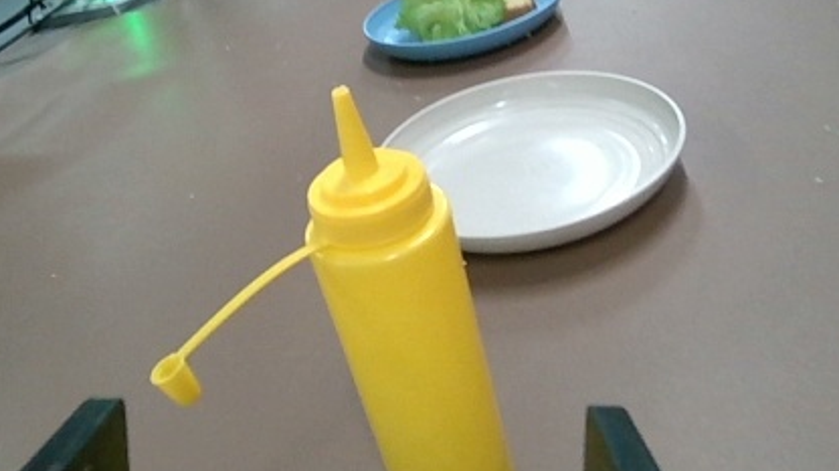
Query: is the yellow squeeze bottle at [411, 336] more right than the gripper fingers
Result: Yes.
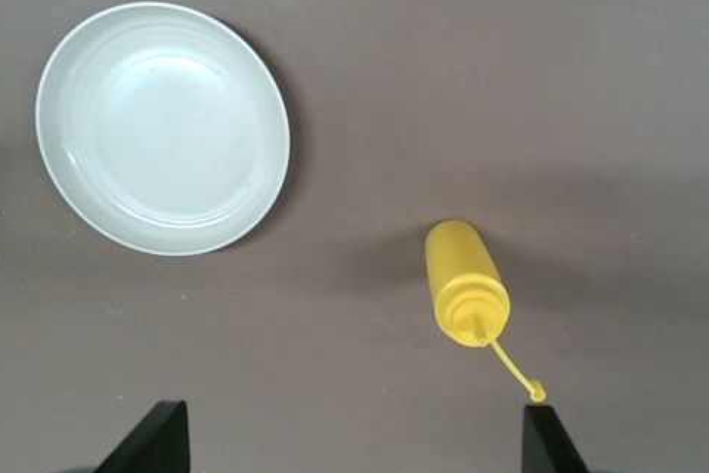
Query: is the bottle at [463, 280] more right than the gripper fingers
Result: Yes.
